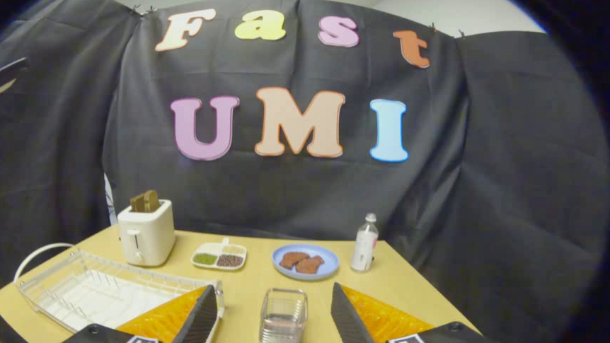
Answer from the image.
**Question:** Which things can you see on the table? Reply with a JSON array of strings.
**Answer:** ["white toaster", "white wire rack", "divided dish", "blue plate with brown food", "bottle", "clear glass"]

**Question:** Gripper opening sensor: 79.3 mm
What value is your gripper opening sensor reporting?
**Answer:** My gripper opening sensor reads 79.3 mm.

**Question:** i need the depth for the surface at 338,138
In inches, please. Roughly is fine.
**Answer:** About 38 inches.

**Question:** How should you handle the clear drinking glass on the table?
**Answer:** Grip it gently and keep it upright.

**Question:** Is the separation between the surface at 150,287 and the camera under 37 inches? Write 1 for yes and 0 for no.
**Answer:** 1

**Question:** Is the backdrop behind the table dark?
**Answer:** Yes, it's black.

